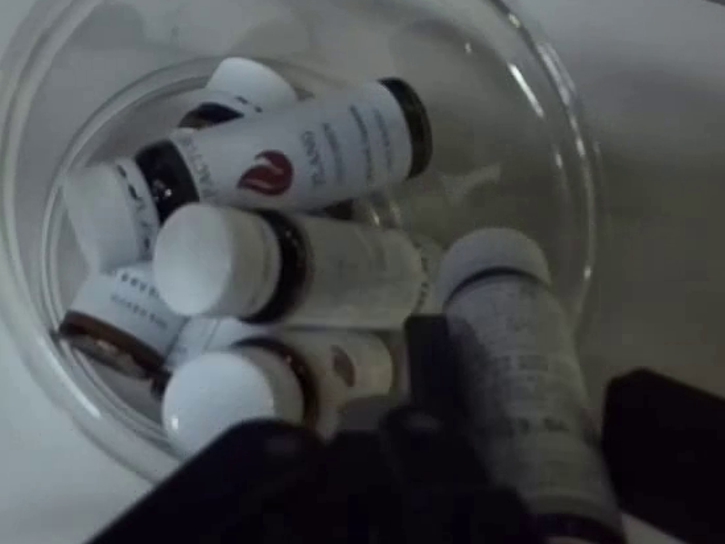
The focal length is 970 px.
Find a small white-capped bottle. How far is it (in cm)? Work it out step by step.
Pixel: (314, 156)
Edge pixels: (71, 221), (428, 117)
Span in the image = √((428 − 71)² + (221 − 117)²) = 372 px
Real span ≈ 8.0 cm
Distance = focal length × real span / span in the image = 970 × 8.0 / 372 = 20.9 cm
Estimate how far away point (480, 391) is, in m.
0.152
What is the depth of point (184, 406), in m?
0.183
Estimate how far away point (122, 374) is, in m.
0.216
